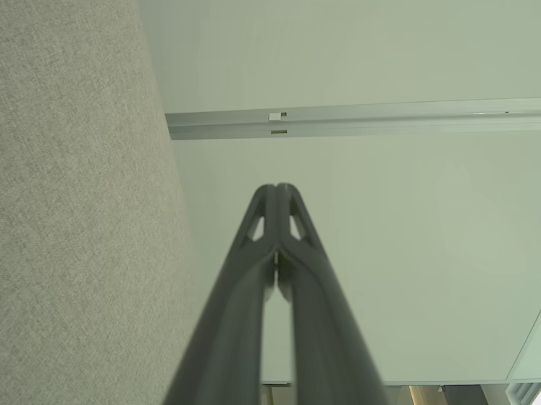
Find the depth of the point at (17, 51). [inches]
6.7 in

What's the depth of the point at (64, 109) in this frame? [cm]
20.8 cm

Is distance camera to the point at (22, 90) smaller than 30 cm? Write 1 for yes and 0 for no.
1

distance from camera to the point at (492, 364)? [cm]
119.5 cm

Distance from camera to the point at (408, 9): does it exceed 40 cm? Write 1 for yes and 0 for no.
1

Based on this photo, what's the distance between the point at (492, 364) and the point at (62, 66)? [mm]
1440 mm

